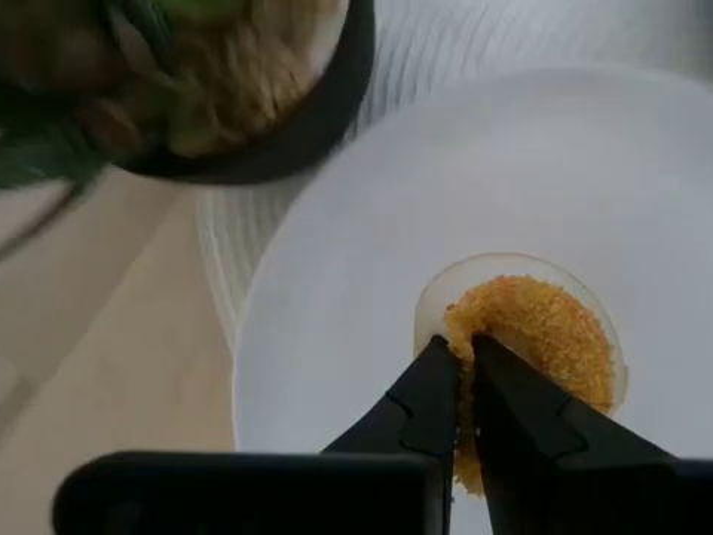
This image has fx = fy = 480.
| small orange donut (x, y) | (544,341) |
